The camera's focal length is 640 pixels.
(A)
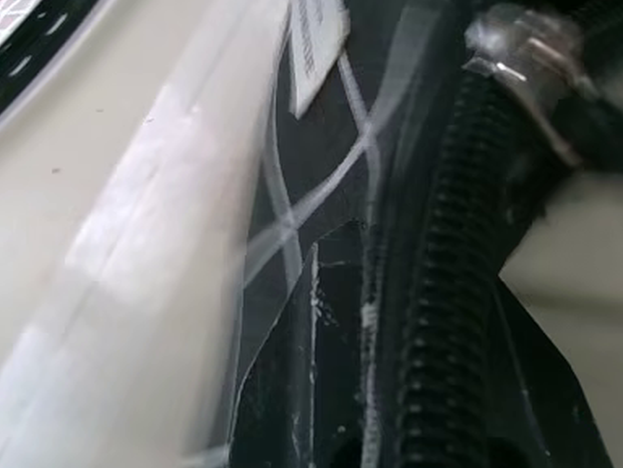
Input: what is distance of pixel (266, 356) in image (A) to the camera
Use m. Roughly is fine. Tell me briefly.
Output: 0.07 m.
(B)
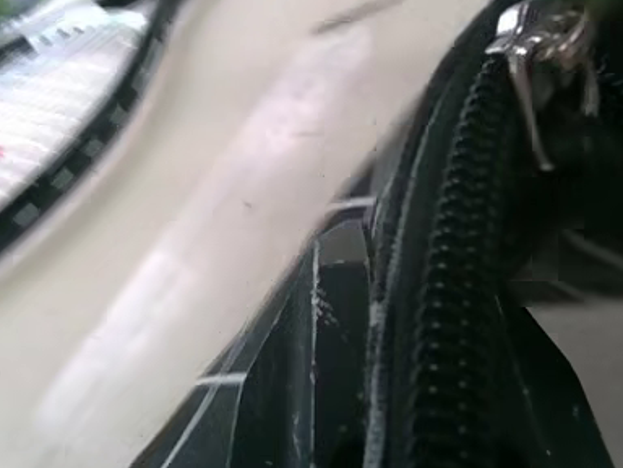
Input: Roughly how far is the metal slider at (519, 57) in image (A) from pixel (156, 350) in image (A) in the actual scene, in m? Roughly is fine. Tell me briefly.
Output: Around 0.13 m.
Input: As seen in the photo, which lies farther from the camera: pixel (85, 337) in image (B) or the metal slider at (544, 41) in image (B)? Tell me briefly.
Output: Pixel (85, 337) in image (B), it's more distant.
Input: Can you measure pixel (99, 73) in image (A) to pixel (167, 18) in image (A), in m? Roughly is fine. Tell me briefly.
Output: 0.04 m or so.
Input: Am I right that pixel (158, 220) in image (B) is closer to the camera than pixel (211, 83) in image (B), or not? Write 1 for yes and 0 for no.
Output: 1
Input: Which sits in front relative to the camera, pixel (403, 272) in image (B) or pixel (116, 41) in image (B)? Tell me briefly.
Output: The closer one is pixel (403, 272) in image (B).
